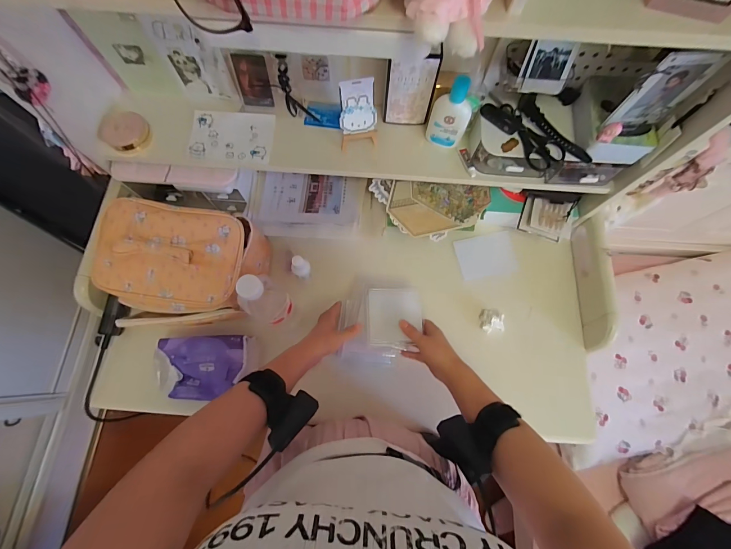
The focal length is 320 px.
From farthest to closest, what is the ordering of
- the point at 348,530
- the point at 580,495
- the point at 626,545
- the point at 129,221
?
the point at 129,221
the point at 580,495
the point at 626,545
the point at 348,530

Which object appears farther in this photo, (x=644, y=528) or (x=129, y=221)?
(x=644, y=528)

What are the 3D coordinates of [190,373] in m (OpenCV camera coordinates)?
(-0.318, 0.179, 0.575)

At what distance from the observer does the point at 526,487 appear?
1.045ft

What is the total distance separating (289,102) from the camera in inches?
21.50

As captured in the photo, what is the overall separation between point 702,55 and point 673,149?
115 millimetres

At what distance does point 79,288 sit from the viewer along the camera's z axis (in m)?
0.562

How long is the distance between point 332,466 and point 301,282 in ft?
1.171

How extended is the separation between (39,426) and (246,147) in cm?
131.2

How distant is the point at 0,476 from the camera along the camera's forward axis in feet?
3.419

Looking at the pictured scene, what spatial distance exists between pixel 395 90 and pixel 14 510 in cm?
166.2

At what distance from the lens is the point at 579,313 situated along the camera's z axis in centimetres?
63.6

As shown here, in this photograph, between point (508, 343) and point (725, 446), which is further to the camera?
point (725, 446)

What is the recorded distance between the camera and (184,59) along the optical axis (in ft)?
1.697

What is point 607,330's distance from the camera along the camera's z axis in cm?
56.6

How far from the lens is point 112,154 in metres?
0.557

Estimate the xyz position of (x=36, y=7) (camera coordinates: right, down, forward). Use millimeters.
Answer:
(-441, -359, 424)

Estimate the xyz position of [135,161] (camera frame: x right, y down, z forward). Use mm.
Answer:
(-417, -205, 574)

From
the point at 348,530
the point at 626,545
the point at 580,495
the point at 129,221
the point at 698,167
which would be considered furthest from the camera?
the point at 698,167

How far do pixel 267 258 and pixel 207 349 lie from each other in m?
0.200

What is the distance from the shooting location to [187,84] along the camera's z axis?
0.562 m

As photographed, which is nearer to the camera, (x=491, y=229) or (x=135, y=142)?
(x=135, y=142)

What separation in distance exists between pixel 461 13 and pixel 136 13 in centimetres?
47.1
